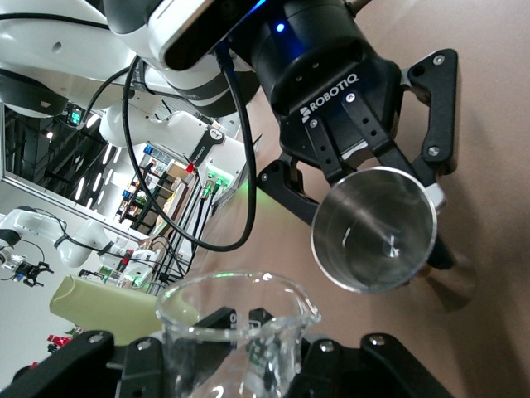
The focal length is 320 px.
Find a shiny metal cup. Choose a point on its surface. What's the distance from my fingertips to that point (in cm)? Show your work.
Where the fingertips would meet: pixel (246, 317), depth ≈ 16.4 cm
Shiny metal cup: pixel (374, 223), depth ≈ 16.7 cm
Ahead = object depth − fingertip depth = 16.7 − 16.4 = 0.3 cm
Right of the fingertips ≈ 6.7 cm
Down from the fingertips ≈ -4.8 cm
Straight-line distance = √(ahead² + right² + down²) = √(0.3² + 6.7² + (-4.8)²) = 8.2 cm
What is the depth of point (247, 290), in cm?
18.1
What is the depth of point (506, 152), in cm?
24.0
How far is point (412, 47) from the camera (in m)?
0.446
